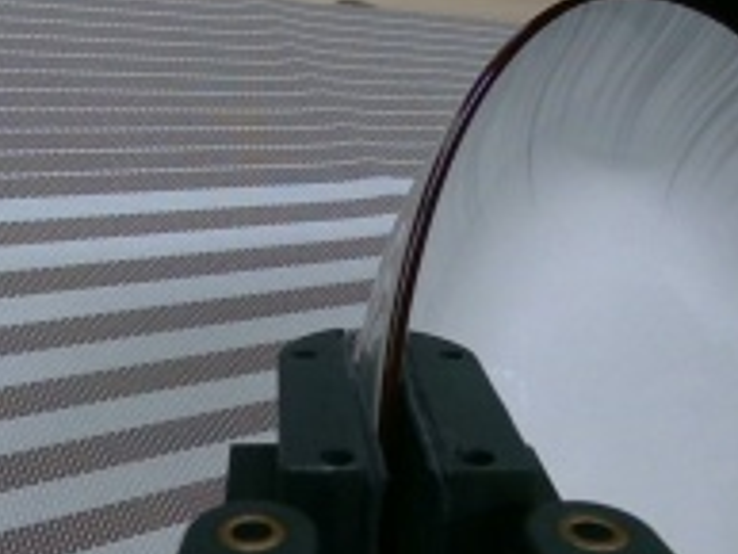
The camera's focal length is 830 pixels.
Input: What's the as-the-crow-flies distance from the spot at [571, 74] to the spot at [678, 219], in inches? A rough figure will do.
Output: 2 inches.
Input: Checking: how far is the spot at [713, 494] from my camera right now, in inches? A rough figure will do.
Output: 8 inches.
Input: Where along the depth axis is the spot at [571, 74], counting from the camera, in inches? A rough figure will do.
Output: 6 inches.
Input: What depth does the camera see the spot at [357, 471] at, in inches? A rough figure will do.
Output: 3 inches.
Input: What's the range from the camera to the spot at [158, 517], in inches? A rough figure will do.
Output: 9 inches.
Input: I'd like the distance from the camera to the spot at [250, 63]. Measure in inches. A rough figure will do.
Output: 17 inches.
Input: what depth is the spot at [315, 269] at
Measure in inches. A rough figure will do.
Output: 13 inches.
Input: Straight-line distance, the spot at [250, 63] to the spot at [315, 269], in inches? A rough figure will do.
Output: 6 inches.
